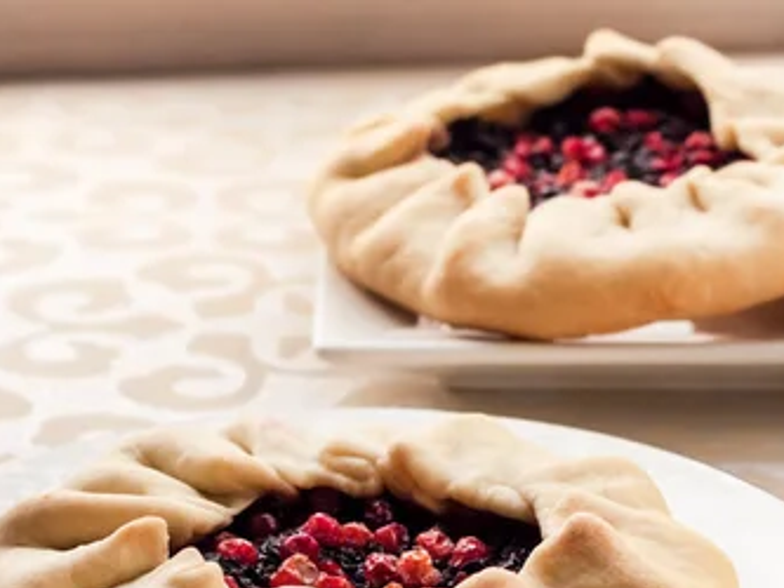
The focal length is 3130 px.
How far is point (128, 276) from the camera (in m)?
0.89
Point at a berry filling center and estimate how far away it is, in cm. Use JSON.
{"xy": [363, 549], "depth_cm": 63.7}
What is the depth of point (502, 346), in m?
0.78
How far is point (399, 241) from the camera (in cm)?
81.1
